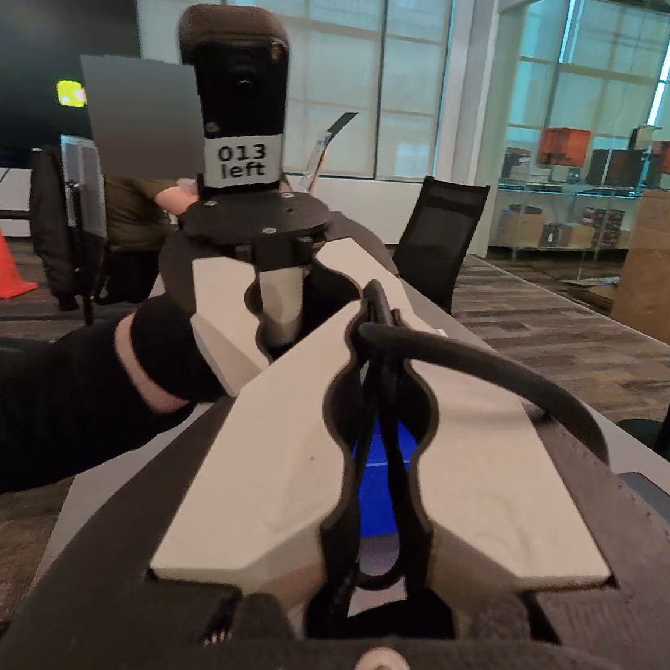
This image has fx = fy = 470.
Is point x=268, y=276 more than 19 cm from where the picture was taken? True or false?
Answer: true
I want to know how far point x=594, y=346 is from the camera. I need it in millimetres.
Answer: 2888 mm
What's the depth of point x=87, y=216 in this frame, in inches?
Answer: 69.3 in
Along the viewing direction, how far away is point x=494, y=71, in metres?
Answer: 4.794 m
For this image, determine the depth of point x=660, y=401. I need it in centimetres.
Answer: 220.5 cm
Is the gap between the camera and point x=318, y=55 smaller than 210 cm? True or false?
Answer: false
